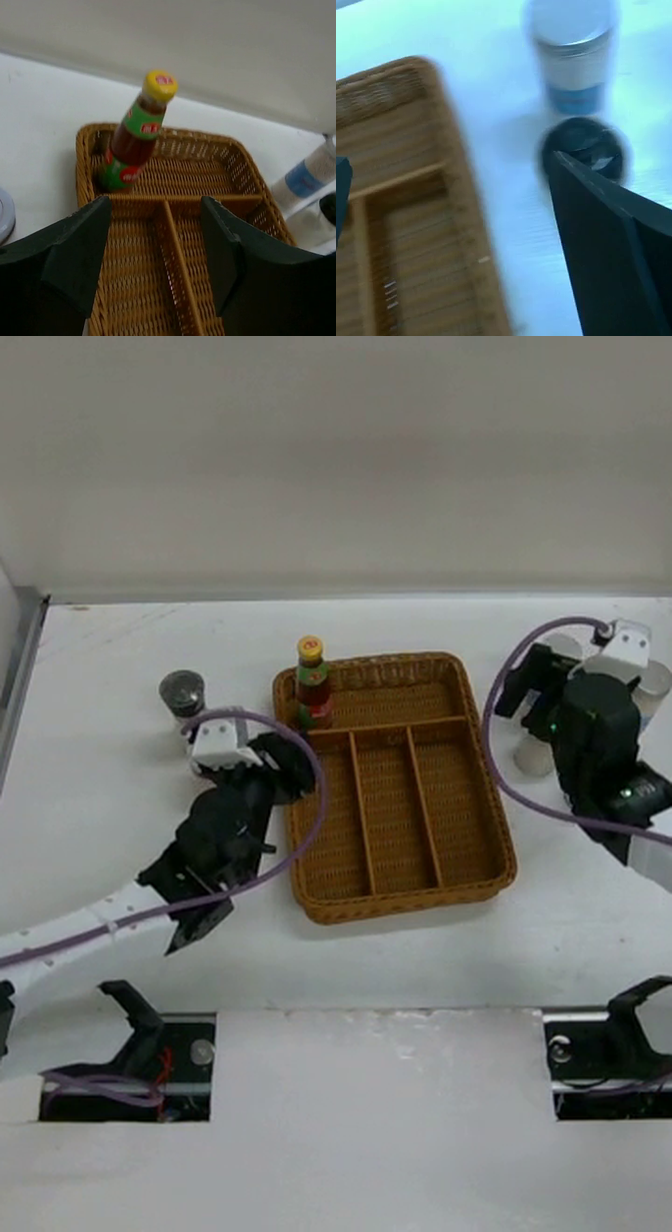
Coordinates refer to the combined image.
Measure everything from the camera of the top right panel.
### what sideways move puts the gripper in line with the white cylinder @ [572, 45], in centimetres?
Right: 7.7 cm.

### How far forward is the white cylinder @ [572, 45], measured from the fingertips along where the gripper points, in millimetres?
~110 mm.

